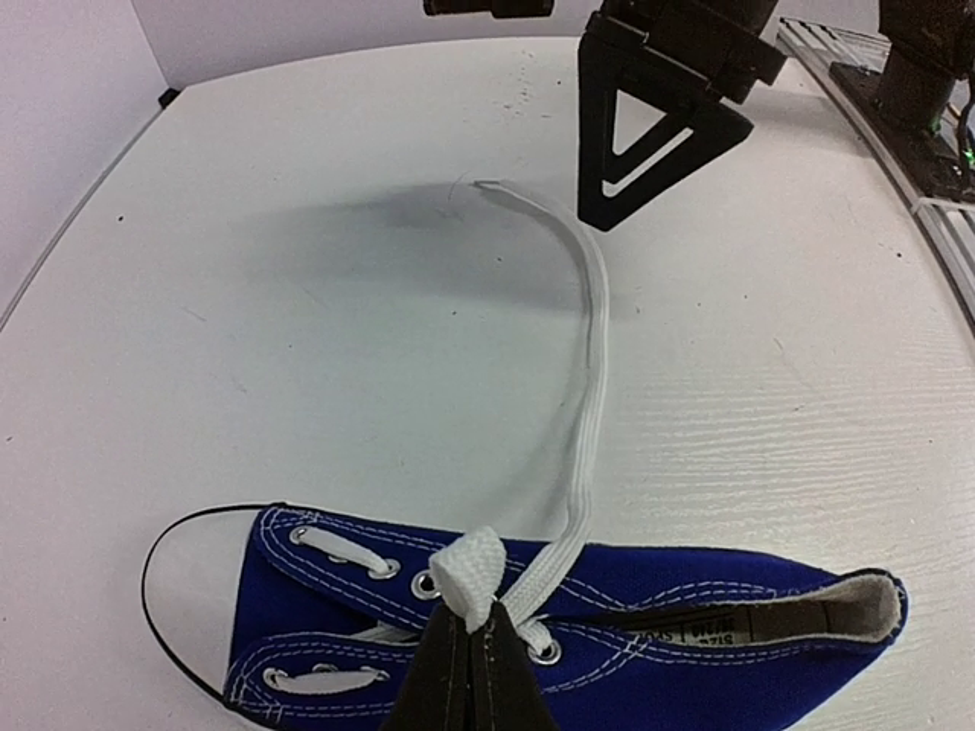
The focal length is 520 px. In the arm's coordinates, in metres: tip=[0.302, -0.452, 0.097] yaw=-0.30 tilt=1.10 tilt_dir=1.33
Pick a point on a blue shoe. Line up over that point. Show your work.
Blue shoe: pixel (675, 638)
Spot straight below the gripper: (505, 652)
Offset right in the image ~ 0.052 m
Offset up in the image ~ -0.004 m
Image right, in the arm's axes = (cos(yaw), sin(yaw)) = (cos(-0.30), sin(-0.30)) = (0.955, -0.296)
Image up, in the arm's axes = (-sin(yaw), cos(yaw)) = (0.296, 0.955)
Move = offset right * image right + offset up * image up = 0.052 * (0.955, -0.296) + (-0.004) * (0.296, 0.955) = (0.048, -0.019) m
Target = tip + move = (0.302, -0.452) + (0.048, -0.019) = (0.350, -0.471) m
Length of the move = sqrt(0.048**2 + (-0.019)**2) = 0.052 m
Lined up before the move (within 0.02 m)? 0.052 >= 0.02, so no
